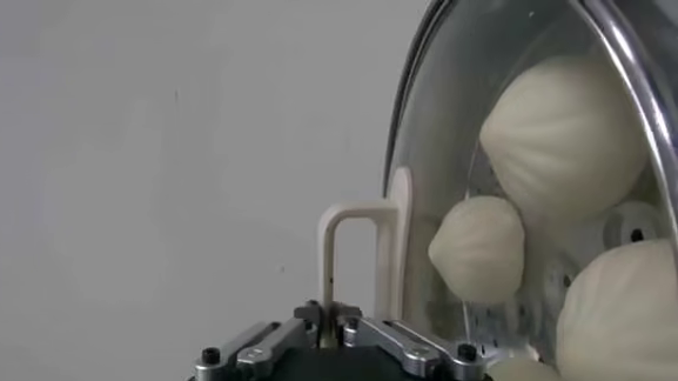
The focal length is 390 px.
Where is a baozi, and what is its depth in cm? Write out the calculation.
Pixel: (476, 248)
Edges: (475, 198), (475, 301)
Span in pixels = 301 - 198 = 103 px
Real span ≈ 7.0 cm
Distance = focal length * real span / span in pixels = 390 * 7.0 / 103 = 26.5 cm
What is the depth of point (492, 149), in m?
0.210
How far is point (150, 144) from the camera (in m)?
0.495
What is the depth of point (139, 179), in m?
0.501
